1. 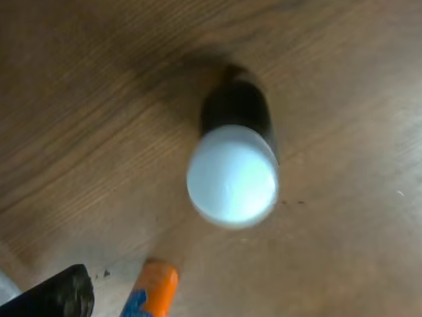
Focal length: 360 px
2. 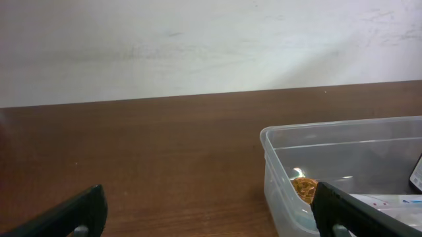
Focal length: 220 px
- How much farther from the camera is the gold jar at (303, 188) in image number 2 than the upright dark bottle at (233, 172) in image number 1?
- 0.126 metres
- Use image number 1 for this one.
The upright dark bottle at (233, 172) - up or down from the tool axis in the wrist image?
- up
